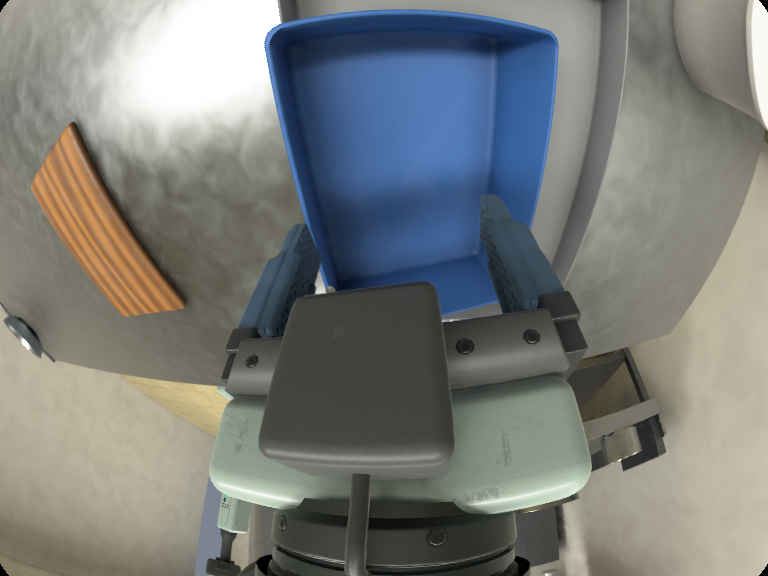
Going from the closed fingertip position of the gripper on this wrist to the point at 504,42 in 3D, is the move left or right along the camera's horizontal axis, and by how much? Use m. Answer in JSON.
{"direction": "right", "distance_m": 0.103}

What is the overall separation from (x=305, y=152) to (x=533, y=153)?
0.203 m

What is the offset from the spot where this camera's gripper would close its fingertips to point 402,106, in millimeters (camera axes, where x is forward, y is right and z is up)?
(69, 11, 133)

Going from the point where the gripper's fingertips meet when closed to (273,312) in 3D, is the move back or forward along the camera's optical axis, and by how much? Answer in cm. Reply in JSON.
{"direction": "back", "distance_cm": 4.8}

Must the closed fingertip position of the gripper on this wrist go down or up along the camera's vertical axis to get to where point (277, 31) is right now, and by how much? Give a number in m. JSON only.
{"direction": "up", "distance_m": 0.108}

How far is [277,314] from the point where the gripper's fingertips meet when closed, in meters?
0.080

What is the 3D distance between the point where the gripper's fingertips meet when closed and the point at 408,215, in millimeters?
164

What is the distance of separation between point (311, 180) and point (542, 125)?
0.212 m

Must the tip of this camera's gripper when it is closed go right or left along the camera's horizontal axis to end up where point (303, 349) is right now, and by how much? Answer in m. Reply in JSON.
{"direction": "left", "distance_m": 0.021}

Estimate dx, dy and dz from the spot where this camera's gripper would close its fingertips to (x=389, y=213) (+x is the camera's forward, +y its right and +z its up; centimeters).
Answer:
(14.8, 0.0, 4.8)

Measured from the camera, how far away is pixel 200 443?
5.102 m

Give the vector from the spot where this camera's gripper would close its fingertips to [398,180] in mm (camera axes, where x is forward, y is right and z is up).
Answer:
(123, 9, 77)

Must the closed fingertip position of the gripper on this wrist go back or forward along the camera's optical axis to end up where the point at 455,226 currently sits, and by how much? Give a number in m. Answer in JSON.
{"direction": "forward", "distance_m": 0.179}

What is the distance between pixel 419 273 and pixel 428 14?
0.282m

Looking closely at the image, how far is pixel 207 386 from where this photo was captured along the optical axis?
10.179ft

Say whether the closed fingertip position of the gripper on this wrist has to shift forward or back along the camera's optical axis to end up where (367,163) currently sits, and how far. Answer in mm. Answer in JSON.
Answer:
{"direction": "forward", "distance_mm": 103}

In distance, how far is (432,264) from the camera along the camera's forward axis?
0.363 metres

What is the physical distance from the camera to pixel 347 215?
29.4 centimetres

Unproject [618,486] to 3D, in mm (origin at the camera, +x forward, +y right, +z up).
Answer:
(1664, 2363, -2000)

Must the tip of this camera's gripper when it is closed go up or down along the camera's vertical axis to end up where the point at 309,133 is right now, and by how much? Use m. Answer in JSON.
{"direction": "up", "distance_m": 0.106}
